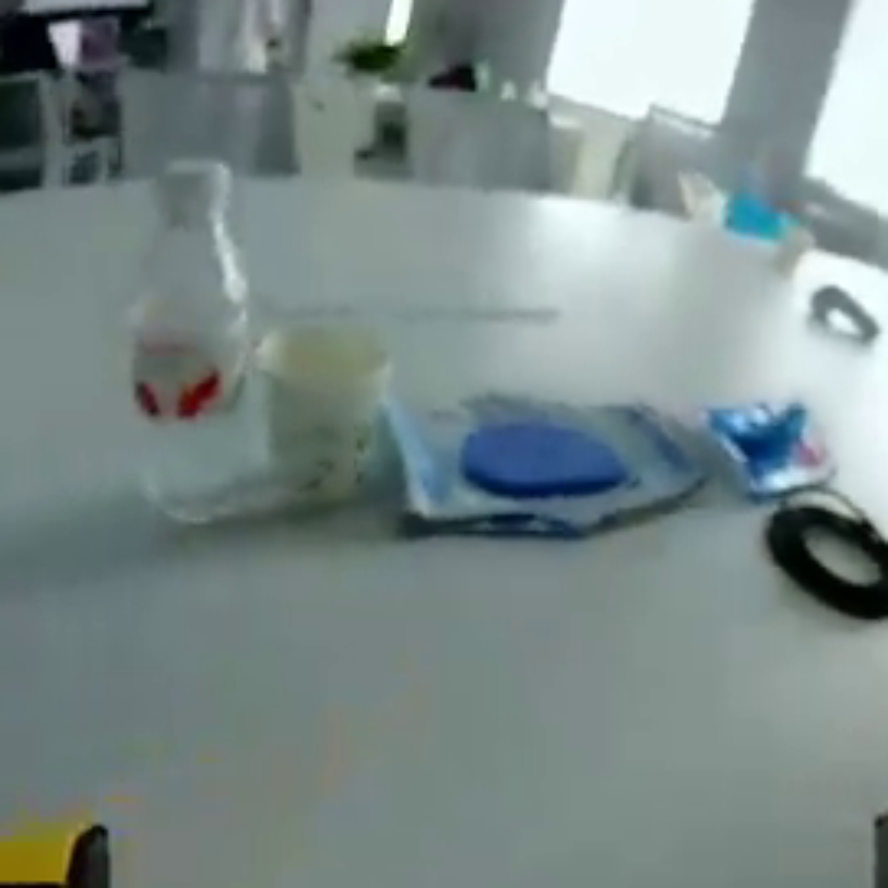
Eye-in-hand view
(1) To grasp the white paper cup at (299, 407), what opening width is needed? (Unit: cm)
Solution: 5.5 cm.
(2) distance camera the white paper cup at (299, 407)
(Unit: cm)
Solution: 32.2 cm.
